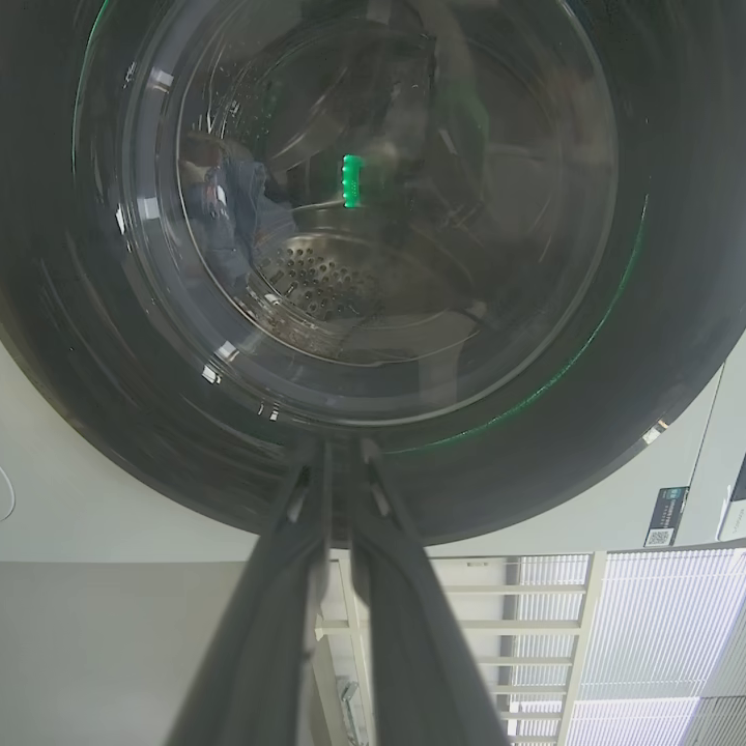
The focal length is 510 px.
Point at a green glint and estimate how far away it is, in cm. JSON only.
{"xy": [349, 159], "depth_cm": 35.2}
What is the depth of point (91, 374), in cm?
35.2
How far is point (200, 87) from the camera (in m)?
0.33
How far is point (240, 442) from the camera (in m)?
0.40
